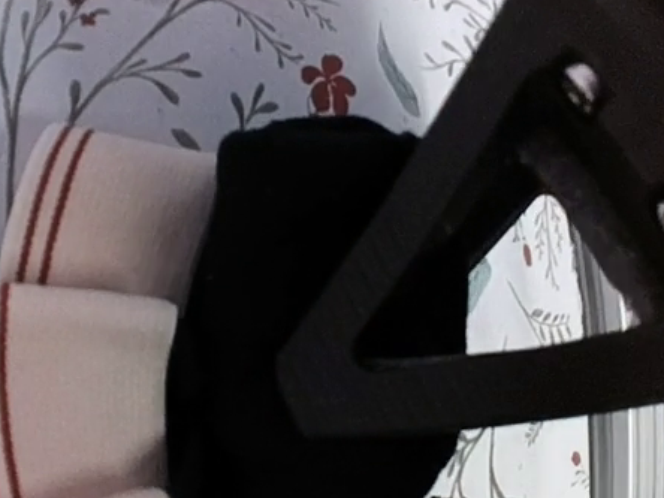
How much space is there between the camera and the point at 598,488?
0.21 metres

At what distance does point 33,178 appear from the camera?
7.8cm

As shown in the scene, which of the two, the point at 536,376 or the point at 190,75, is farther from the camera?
the point at 190,75

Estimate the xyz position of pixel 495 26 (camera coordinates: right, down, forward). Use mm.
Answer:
(22, -31, 63)

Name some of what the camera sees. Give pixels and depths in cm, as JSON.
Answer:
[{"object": "underwear", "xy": [47, 392], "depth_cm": 6.6}]

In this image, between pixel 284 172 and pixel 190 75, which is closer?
pixel 284 172

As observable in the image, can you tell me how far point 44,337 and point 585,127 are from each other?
8.3cm

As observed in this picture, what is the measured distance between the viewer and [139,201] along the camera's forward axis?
3.33 inches

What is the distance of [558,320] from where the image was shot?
0.18 m

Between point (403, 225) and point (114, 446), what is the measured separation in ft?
0.18

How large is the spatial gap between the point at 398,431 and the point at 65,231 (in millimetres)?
63

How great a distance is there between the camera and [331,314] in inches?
3.00

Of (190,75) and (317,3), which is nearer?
(190,75)

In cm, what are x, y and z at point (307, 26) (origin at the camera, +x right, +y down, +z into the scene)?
(-0.7, -6.1, 13.1)

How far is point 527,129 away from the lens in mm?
69

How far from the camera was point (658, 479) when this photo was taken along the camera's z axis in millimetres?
236

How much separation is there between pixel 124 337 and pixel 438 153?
5.4 cm

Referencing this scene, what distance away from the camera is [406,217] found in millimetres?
72
